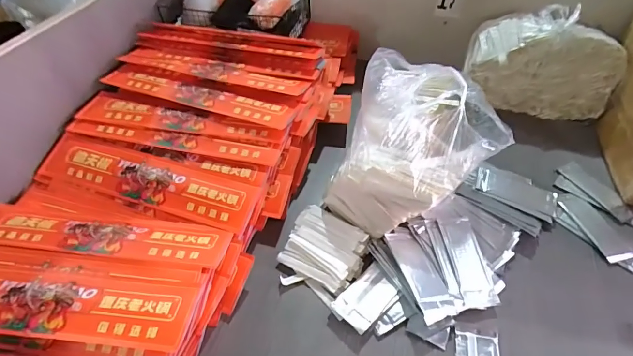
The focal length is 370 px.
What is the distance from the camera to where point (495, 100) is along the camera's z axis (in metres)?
0.723

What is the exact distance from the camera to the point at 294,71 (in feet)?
2.063

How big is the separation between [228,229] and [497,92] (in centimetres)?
56.5

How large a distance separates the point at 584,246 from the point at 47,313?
0.674m

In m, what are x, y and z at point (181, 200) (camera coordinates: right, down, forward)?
(-0.184, 0.030, 0.510)

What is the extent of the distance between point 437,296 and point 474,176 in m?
0.233

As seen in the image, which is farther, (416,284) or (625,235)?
(625,235)

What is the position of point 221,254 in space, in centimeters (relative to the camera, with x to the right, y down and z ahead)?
(-11.7, 9.5, 46.0)

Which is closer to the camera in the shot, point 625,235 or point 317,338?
point 317,338

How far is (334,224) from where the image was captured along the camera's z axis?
0.524 m

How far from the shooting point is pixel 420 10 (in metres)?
0.753

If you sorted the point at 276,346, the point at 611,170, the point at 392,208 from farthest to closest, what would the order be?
the point at 611,170 > the point at 392,208 > the point at 276,346

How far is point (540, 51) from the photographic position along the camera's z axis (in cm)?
64.3

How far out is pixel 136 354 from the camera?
0.369 metres

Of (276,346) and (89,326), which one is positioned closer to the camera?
(89,326)

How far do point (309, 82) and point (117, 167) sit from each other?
0.318 metres

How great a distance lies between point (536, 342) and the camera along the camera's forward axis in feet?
1.449

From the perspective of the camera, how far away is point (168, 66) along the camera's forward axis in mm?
640

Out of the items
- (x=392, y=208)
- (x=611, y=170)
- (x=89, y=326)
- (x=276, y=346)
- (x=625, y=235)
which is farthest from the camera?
(x=611, y=170)

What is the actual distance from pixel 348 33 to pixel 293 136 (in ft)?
1.119

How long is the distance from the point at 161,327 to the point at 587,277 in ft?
1.746

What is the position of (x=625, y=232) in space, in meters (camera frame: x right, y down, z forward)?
(0.453, 0.080, 0.548)

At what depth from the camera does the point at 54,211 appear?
1.670ft
